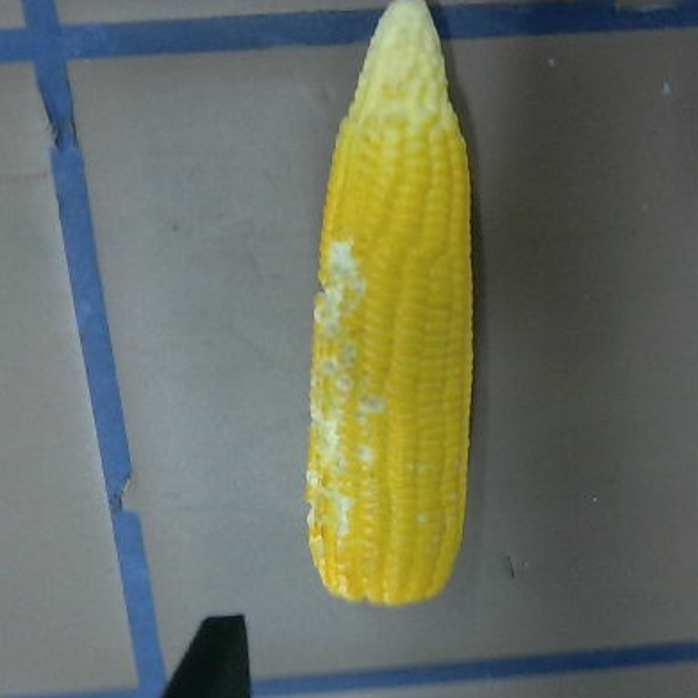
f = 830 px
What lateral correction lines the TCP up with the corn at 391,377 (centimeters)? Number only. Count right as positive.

-2.4

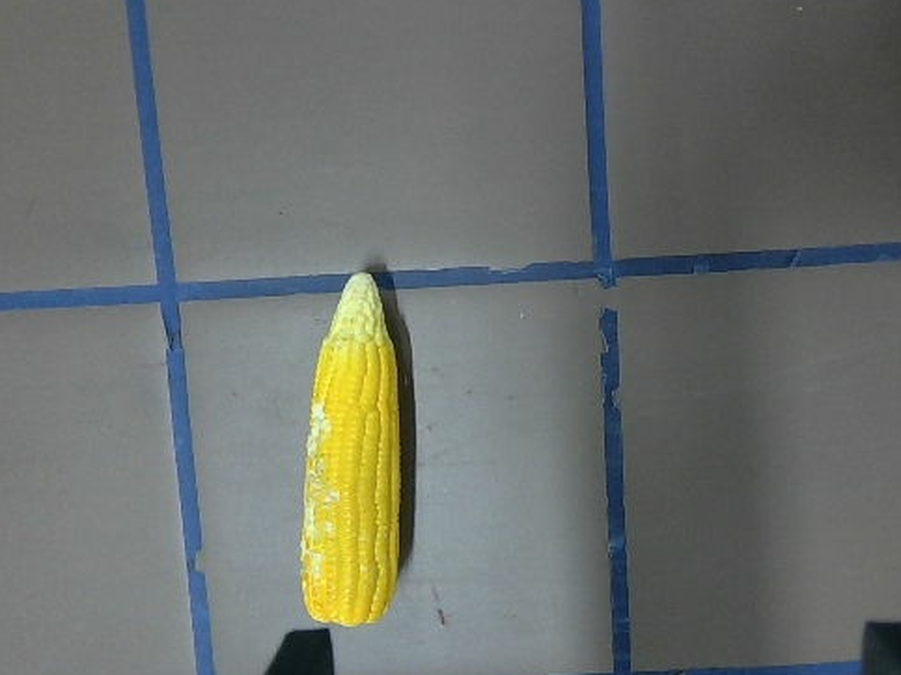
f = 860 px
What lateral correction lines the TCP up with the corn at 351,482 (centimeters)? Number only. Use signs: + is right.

-10.3

